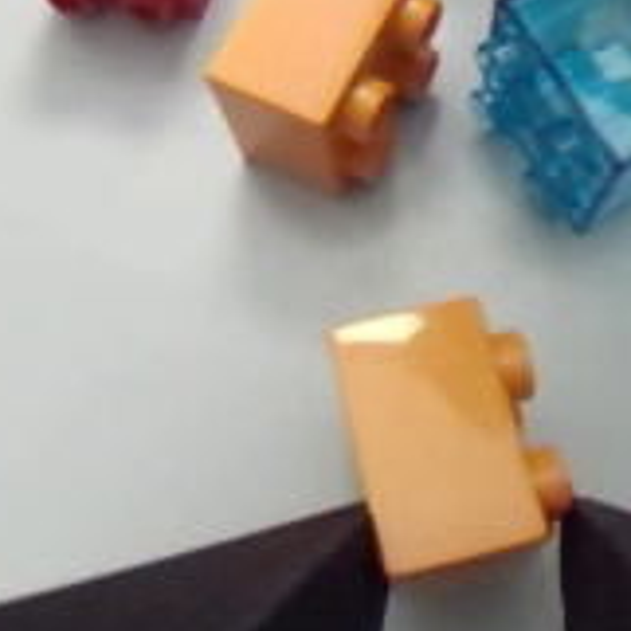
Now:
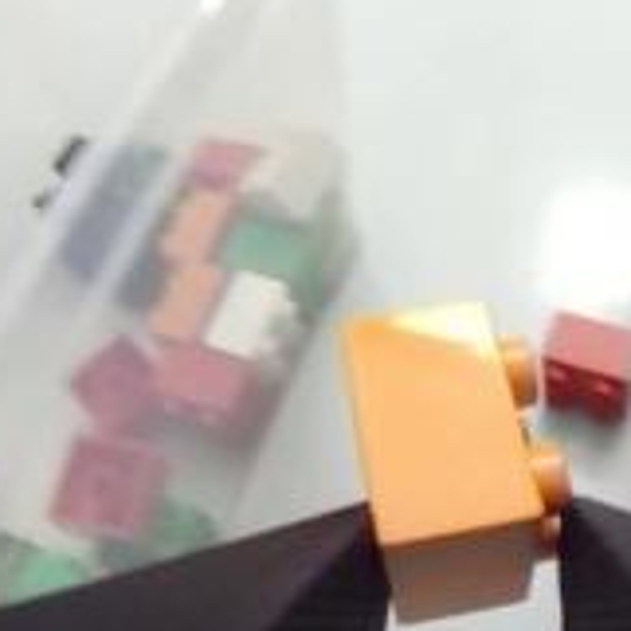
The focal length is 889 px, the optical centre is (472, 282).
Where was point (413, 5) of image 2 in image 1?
out of view
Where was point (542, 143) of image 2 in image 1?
out of view
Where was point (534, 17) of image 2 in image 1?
out of view
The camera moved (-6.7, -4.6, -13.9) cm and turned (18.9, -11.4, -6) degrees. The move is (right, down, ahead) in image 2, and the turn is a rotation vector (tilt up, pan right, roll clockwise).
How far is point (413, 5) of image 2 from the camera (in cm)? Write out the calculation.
Same point in image 1: out of view, so can't triangulate
Depth by eye ≈ 43.7 cm
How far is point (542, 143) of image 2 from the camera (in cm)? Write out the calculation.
Same point in image 1: out of view, so can't triangulate
Depth by eye ≈ 37.9 cm
